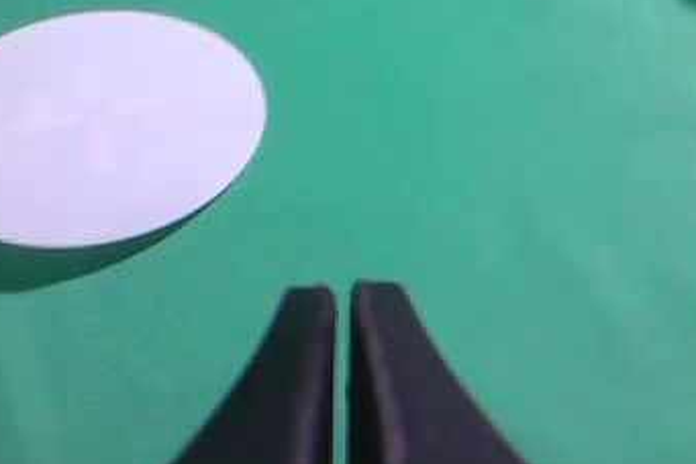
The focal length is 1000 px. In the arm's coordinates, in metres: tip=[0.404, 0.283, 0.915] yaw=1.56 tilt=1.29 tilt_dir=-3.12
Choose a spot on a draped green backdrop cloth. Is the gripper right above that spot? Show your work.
Draped green backdrop cloth: pixel (666, 191)
Spot straight below the gripper: below the image
Gap right in the image ≈ 0.083 m
Gap up in the image ≈ 0.146 m
Image right, in the arm's axes = (cos(yaw), sin(yaw)) = (cos(1.56), sin(1.56)) = (0.011, 1.000)
Image up, in the arm's axes = (-sin(yaw), cos(yaw)) = (-1.000, 0.011)
Move = gap right × image right + gap up × image up = 0.083 × (0.011, 1.000) + 0.146 × (-1.000, 0.011) = (-0.145, 0.085) m
Target = tip + move = (0.404, 0.283) + (-0.145, 0.085) = (0.259, 0.368) m
Distance to move = √((-0.145)² + 0.085²) = 0.168 m
Lined up (within 0.02 m)? 0.168 ≥ 0.02, so no
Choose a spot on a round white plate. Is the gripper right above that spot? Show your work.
Round white plate: pixel (86, 129)
Spot straight below the gripper: below the image
Gap right in the image ≈ -0.101 m
Gap up in the image ≈ 0.192 m
Image right, in the arm's axes = (cos(yaw), sin(yaw)) = (cos(1.56), sin(1.56)) = (0.011, 1.000)
Image up, in the arm's axes = (-sin(yaw), cos(yaw)) = (-1.000, 0.011)
Move = gap right × image right + gap up × image up = -0.101 × (0.011, 1.000) + 0.192 × (-1.000, 0.011) = (-0.193, -0.099) m
Target = tip + move = (0.404, 0.283) + (-0.193, -0.099) = (0.211, 0.184) m
Distance to move = √((-0.193)² + (-0.099)²) = 0.217 m
Lined up (within 0.02 m)? 0.217 ≥ 0.02, so no
